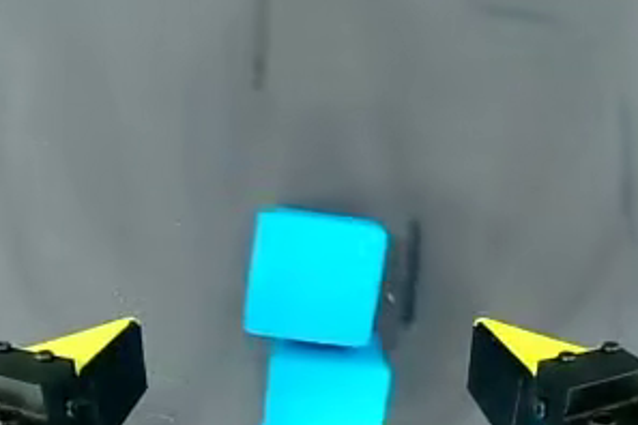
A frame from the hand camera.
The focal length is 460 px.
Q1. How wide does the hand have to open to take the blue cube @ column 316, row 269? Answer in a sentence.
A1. The width of the blue cube @ column 316, row 269 is 3.0 centimetres.

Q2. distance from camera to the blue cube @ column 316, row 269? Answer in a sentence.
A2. The estimated depth of the blue cube @ column 316, row 269 from the camera is 10.1 centimetres.

